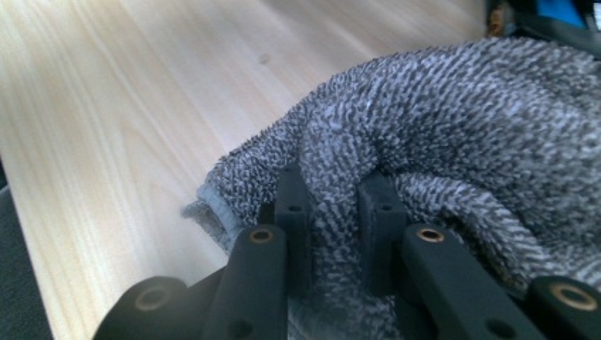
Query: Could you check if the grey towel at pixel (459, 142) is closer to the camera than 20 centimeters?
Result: yes
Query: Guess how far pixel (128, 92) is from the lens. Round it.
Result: 17 centimeters
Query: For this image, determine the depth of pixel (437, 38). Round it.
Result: 14 centimeters
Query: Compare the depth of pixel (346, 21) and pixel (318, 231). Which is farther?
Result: pixel (346, 21)
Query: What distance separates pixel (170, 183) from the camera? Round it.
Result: 15 centimeters
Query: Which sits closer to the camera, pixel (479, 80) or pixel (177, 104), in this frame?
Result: pixel (479, 80)
